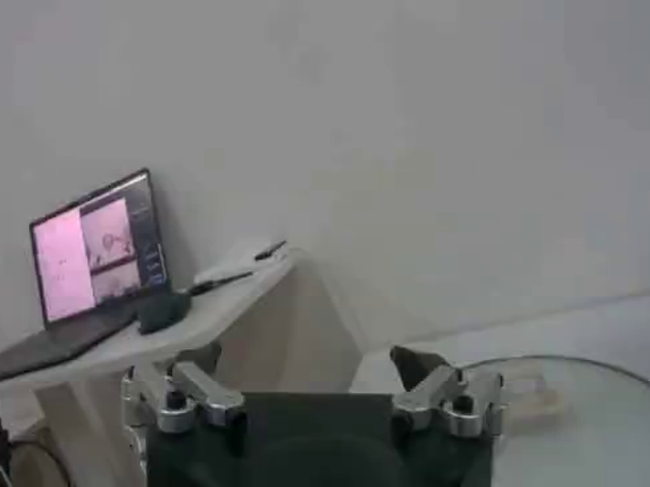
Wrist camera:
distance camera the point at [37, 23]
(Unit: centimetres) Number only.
85.1
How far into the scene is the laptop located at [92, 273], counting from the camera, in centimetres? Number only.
89.0
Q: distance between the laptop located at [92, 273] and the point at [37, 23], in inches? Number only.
21.0
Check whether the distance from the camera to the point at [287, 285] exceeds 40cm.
yes
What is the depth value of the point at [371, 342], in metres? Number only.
0.805
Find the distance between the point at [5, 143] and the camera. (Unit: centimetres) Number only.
95.8
